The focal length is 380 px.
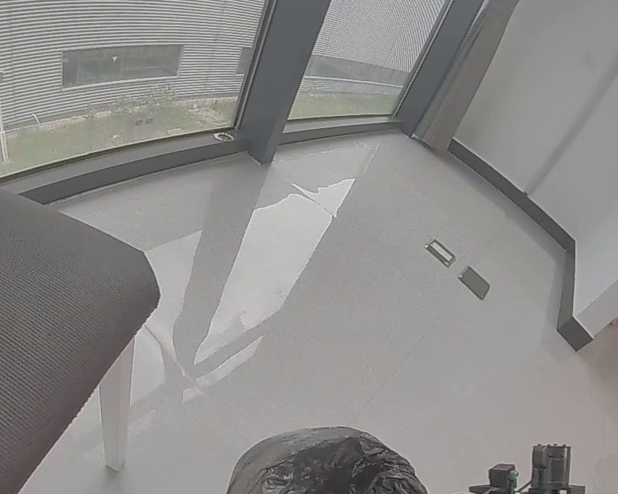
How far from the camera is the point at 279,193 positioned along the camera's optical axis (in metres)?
1.287

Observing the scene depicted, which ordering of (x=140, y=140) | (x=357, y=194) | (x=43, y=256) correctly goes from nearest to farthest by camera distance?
(x=43, y=256)
(x=140, y=140)
(x=357, y=194)

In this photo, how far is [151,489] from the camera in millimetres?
464

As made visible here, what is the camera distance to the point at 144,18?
868 mm

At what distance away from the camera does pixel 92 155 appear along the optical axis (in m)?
0.948

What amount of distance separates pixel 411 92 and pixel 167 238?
211.0 cm

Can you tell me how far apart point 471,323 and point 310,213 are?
630 millimetres

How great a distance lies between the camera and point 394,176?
6.128ft

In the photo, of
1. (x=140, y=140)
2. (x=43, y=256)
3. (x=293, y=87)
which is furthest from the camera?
(x=293, y=87)

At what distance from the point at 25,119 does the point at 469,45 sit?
93.07 inches

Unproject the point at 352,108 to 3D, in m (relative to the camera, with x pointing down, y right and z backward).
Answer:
(-0.740, 0.248, -2.066)

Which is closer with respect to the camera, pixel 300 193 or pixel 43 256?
pixel 43 256

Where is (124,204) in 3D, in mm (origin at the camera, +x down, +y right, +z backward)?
(-132, -484, -945)

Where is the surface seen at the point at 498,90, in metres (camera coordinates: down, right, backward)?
(-1.041, 1.250, -2.419)

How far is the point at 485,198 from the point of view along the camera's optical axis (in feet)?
7.623

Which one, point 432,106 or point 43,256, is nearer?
point 43,256

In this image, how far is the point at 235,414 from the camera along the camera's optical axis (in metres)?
0.633

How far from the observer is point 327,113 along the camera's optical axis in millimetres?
1891

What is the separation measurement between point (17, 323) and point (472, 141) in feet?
9.465

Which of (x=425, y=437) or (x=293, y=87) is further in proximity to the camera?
(x=293, y=87)

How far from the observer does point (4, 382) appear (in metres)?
0.134

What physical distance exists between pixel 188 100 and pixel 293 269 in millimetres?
647

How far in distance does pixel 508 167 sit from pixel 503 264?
115.6cm
